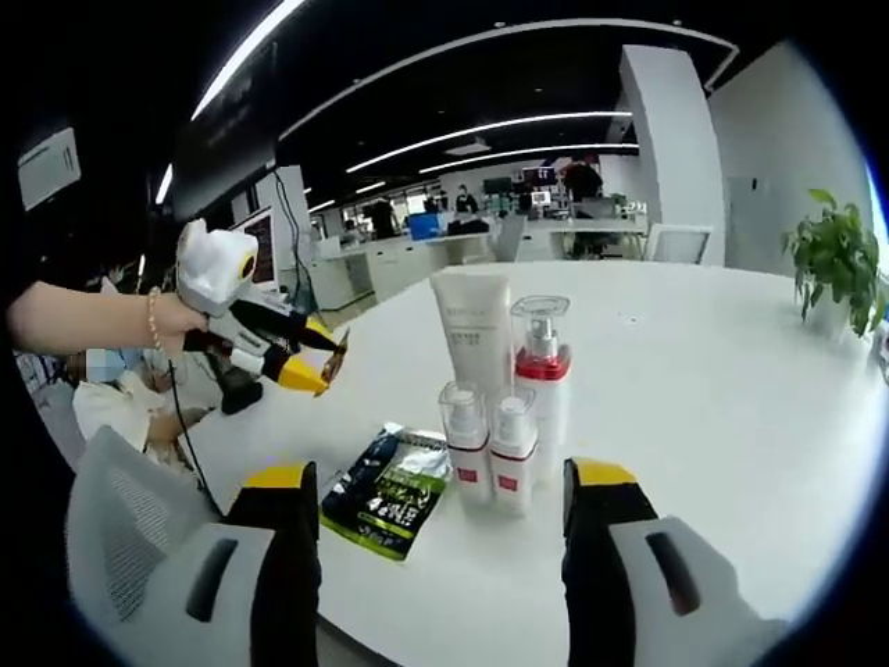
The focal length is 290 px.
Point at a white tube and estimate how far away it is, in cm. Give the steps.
Position in the image: (474, 331)
Endpoints: (446, 336), (510, 332)
Size in the image = sqrt((510 - 446)^2 + (336 - 332)^2) = 64 px
True size: about 5.0 cm
Depth = focal length * true size / size in the image = 290 * 5.0 / 64 = 22.7 cm
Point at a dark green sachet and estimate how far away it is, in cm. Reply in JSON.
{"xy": [389, 491], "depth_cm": 26.1}
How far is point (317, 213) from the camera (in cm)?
519.1
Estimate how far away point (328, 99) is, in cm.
241.6
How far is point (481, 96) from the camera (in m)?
3.082
